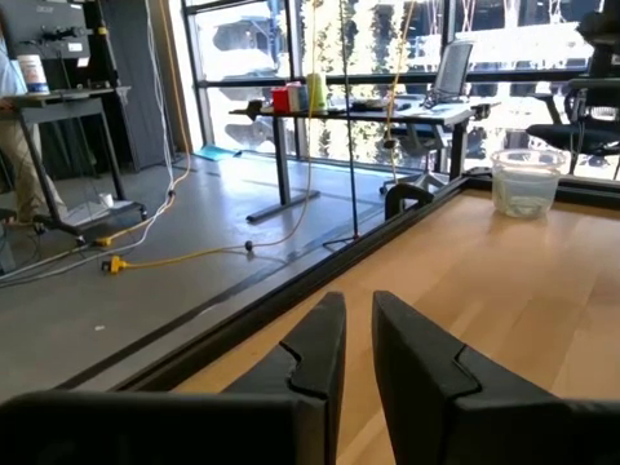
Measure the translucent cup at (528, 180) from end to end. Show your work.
Actual size: about 10.5 cm
Edges: (528, 150), (528, 217)
Size in pixels = 217 - 150 = 67 px
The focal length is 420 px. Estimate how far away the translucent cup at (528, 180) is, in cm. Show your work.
Distance = focal length * actual size / size in pixels = 420 * 10.5 / 67 = 65.8 cm
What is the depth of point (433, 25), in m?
2.939
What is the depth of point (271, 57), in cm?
392.2
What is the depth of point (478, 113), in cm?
245.9
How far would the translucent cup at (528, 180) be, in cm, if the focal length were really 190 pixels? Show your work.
Distance = focal length * actual size / size in pixels = 190 * 10.5 / 67 = 29.8 cm
